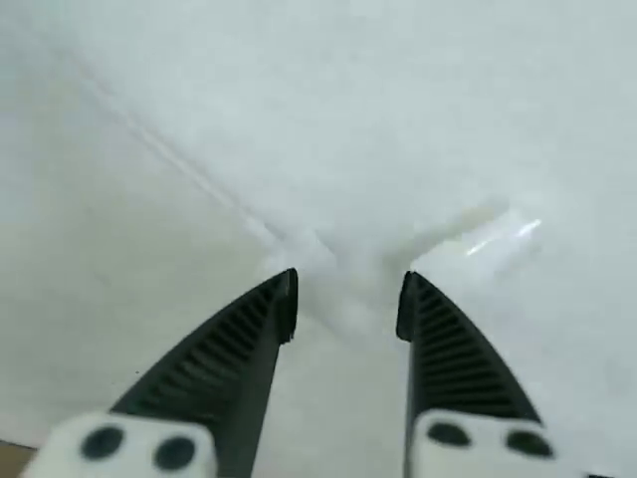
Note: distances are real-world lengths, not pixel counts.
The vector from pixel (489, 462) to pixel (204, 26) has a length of 0.12 m.
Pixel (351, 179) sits 0.14 m from the camera.
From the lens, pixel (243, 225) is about 0.15 m away.
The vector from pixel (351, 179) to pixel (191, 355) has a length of 0.07 m.
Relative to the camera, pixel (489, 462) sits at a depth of 0.07 m.
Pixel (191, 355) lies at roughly 0.10 m from the camera.
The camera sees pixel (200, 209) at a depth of 0.15 m.
